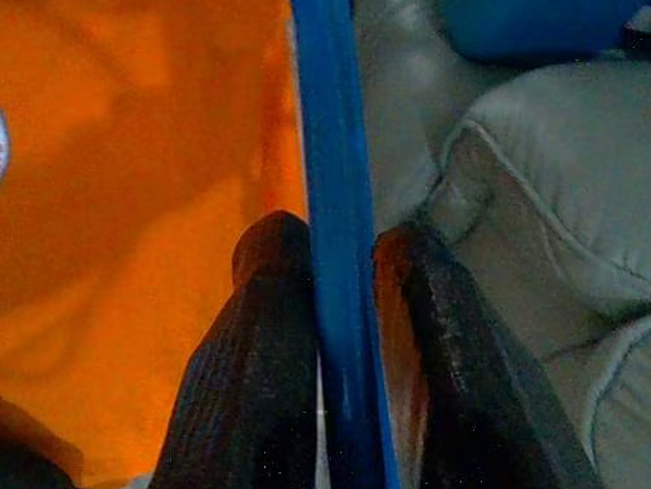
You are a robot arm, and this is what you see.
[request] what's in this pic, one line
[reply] A long blue bar runs between two dark gripper fingers, with a bright orange surface on the left and grey padded upholstery on the right.
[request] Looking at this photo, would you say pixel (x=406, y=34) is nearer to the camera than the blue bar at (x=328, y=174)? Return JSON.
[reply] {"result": false}
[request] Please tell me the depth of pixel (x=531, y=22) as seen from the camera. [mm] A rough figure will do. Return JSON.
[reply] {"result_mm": 441}
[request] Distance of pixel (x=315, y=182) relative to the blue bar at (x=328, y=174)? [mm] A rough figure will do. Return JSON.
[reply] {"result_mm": 2}
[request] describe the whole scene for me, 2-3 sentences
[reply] The view is dim and grainy, with two dark fingers reaching up from the bottom on either side of a long blue strip. The left side is filled by a bright orange surface with shadows on it, and the right side shows grey cushioned upholstery with seams. Another blue object is partly visible at the top right.
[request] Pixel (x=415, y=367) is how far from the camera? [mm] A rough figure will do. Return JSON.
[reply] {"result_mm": 68}
